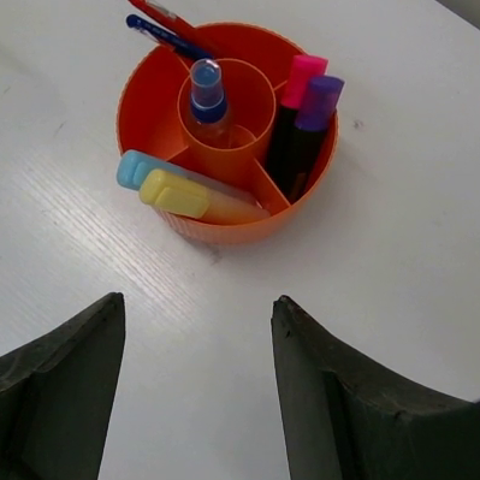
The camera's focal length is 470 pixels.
The fingertips would draw level with the pink highlighter at column 307, row 66 after a forward move of 203 millimeters.
The along-axis distance from the fingertips to the purple marker at column 323, row 90 works out to 185 millimeters.
Compared with the fingertips, the pink highlighter at column 307, row 66 sits off to the side by 64 millimeters to the right.
Lining my fingers up with the purple marker at column 323, row 90 takes a sideways move of 73 millimeters to the right.
